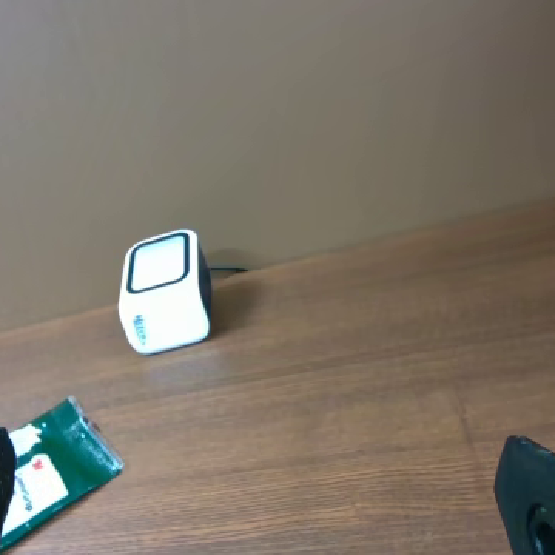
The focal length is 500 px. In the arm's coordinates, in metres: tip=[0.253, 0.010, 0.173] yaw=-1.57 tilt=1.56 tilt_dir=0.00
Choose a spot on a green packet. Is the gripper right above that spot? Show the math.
Green packet: pixel (70, 463)
Where the gripper would land: below the picture
Gap right in the picture: about -0.210 m
Gap up in the picture: about 0.224 m
Picture right, in the arm's axes = (cos(yaw), sin(yaw)) = (cos(-1.57), sin(-1.57)) = (0.001, -1.000)
Picture up, in the arm's axes = (-sin(yaw), cos(yaw)) = (1.000, 0.001)
Move = gap right * picture right + gap up * picture up = -0.210 * (0.001, -1.000) + 0.224 * (1.000, 0.001) = (0.224, 0.210) m
Target = tip + move = (0.253, 0.010) + (0.224, 0.210) = (0.477, 0.220) m
Distance to move = sqrt(0.224^2 + 0.210^2) = 0.307 m
Lined up (within 0.02 m)? 0.307 >= 0.02, so no
